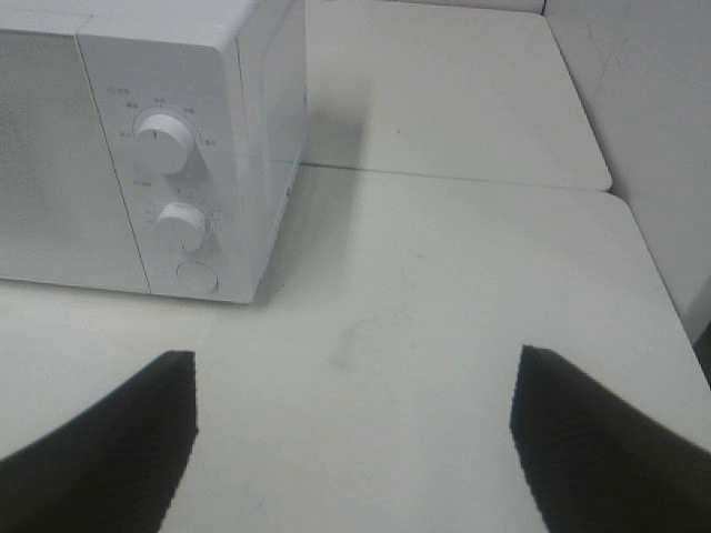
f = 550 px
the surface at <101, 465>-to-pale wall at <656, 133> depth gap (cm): 54.1
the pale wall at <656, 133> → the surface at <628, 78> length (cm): 11.6
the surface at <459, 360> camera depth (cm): 48.5
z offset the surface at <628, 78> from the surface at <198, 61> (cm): 35.2
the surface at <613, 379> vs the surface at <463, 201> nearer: surface at <613, 379>
